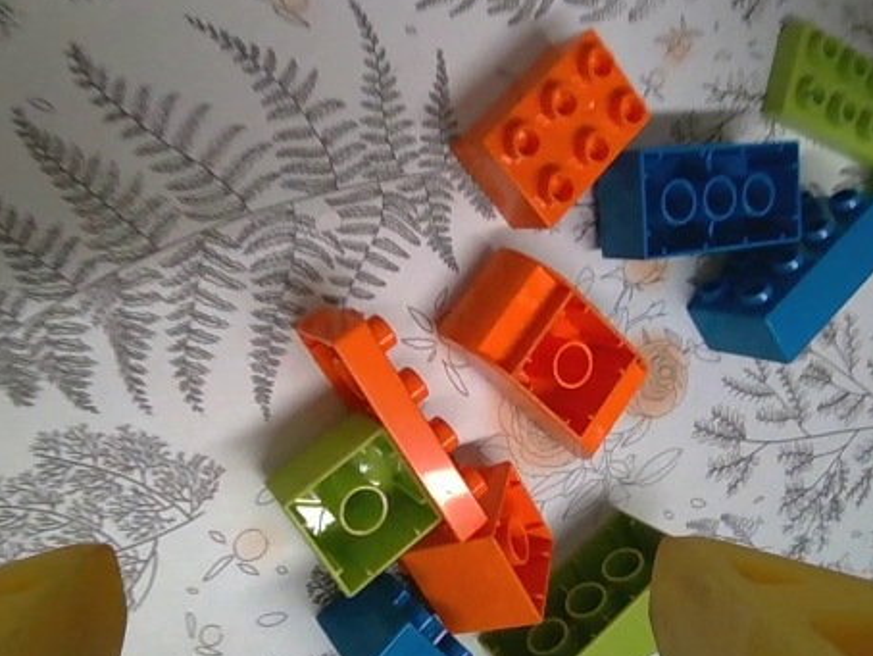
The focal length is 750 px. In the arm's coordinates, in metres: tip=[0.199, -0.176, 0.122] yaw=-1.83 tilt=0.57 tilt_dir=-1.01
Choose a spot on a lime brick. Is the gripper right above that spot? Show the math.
Lime brick: pixel (835, 95)
Going straight down, the gripper lands at: (218, 416)
Offset right in the image ≈ 0.207 m
Offset up in the image ≈ 0.092 m
Image right, in the arm's axes = (cos(yaw), sin(yaw)) = (cos(-1.83), sin(-1.83)) = (-0.256, -0.967)
Image up, in the arm's axes = (-sin(yaw), cos(yaw)) = (0.967, -0.256)
Move = offset right * image right + offset up * image up = 0.207 * (-0.256, -0.967) + 0.092 * (0.967, -0.256) = (0.036, -0.224) m
Goal = tip + move = (0.199, -0.176) + (0.036, -0.224) = (0.235, -0.400) m
Length of the move = sqrt(0.036^2 + (-0.224)^2) = 0.227 m
Lined up (within 0.02 m)? 0.227 >= 0.02, so no
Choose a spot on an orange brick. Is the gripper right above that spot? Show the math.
Orange brick: pixel (566, 120)
Going straight down, the gripper lands at: (218, 416)
Offset right in the image ≈ 0.091 m
Offset up in the image ≈ 0.076 m
Image right, in the arm's axes = (cos(yaw), sin(yaw)) = (cos(-1.83), sin(-1.83)) = (-0.256, -0.967)
Image up, in the arm's axes = (-sin(yaw), cos(yaw)) = (0.967, -0.256)
Move = offset right * image right + offset up * image up = 0.091 * (-0.256, -0.967) + 0.076 * (0.967, -0.256) = (0.050, -0.107) m
Goal = tip + move = (0.199, -0.176) + (0.050, -0.107) = (0.249, -0.283) m
Length of the move = sqrt(0.050^2 + (-0.107)^2) = 0.118 m
Lined up (within 0.02 m)? 0.118 >= 0.02, so no
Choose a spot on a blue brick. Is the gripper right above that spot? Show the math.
Blue brick: pixel (775, 297)
Going straight down, the gripper lands at: (218, 416)
Offset right in the image ≈ 0.163 m
Offset up in the image ≈ 0.027 m
Image right, in the arm's axes = (cos(yaw), sin(yaw)) = (cos(-1.83), sin(-1.83)) = (-0.256, -0.967)
Image up, in the arm's axes = (-sin(yaw), cos(yaw)) = (0.967, -0.256)
Move = offset right * image right + offset up * image up = 0.163 * (-0.256, -0.967) + 0.027 * (0.967, -0.256) = (-0.016, -0.165) m
Goal = tip + move = (0.199, -0.176) + (-0.016, -0.165) = (0.183, -0.341) m
Length of the move = sqrt((-0.016)^2 + (-0.165)^2) = 0.166 m
Lined up (within 0.02 m)? 0.166 >= 0.02, so no
